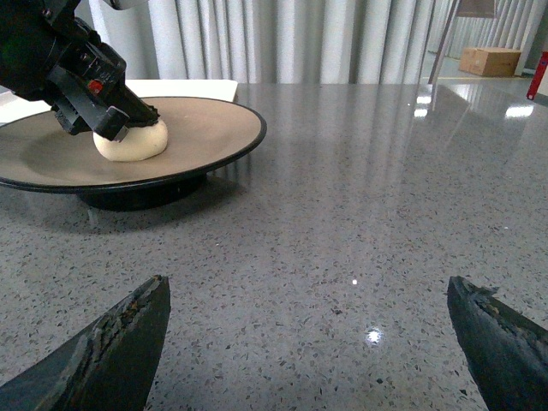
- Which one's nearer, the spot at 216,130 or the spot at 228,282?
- The closer one is the spot at 228,282.
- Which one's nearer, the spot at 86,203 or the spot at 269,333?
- The closer one is the spot at 269,333.
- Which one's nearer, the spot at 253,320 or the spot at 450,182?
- The closer one is the spot at 253,320.
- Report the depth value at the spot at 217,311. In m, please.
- It's 0.177 metres away.
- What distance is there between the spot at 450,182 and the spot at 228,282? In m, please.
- Roughly 0.232 metres.
